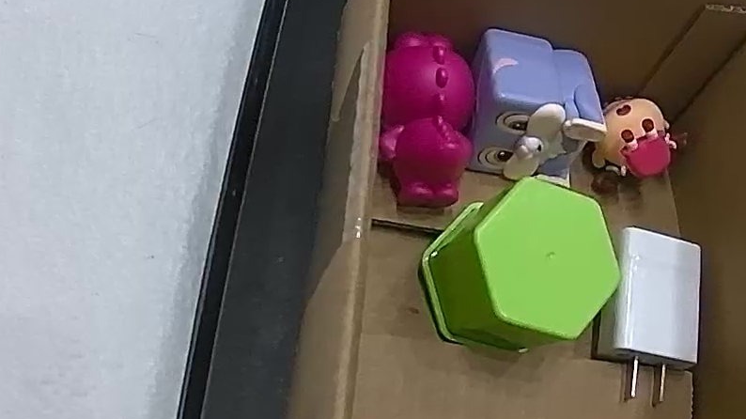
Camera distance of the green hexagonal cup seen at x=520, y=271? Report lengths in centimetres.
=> The depth is 19.8 cm.
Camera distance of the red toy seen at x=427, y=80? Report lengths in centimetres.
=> The depth is 23.1 cm.
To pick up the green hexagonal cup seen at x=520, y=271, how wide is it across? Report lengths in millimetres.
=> Close to 63 mm.
